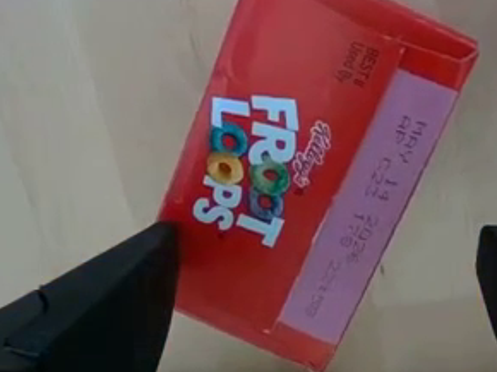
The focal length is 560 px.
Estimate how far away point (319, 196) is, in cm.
10.1
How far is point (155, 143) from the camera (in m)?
0.23
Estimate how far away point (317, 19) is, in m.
0.09
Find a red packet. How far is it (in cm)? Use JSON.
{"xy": [341, 71], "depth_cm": 9.5}
